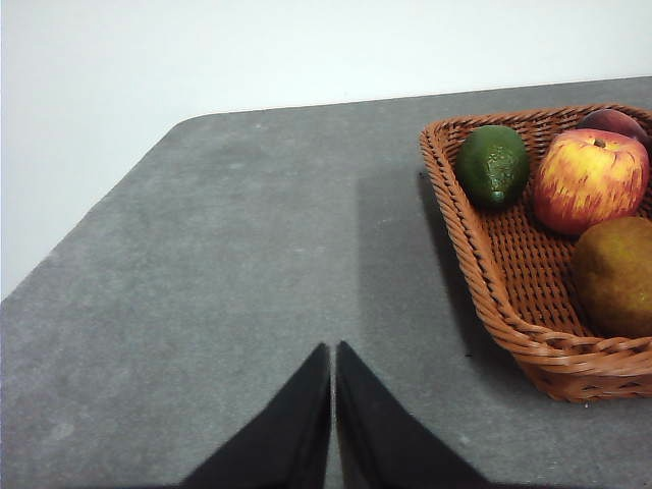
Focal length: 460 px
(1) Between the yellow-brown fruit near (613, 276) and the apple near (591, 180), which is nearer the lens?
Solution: the yellow-brown fruit
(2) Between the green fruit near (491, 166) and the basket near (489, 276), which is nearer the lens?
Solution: the basket
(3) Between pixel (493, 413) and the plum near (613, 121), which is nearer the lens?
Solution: pixel (493, 413)
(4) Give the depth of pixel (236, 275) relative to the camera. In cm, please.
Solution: 35.4 centimeters
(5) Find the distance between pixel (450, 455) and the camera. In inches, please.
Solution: 2.9 inches
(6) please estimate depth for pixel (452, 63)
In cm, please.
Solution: 67.5 centimeters
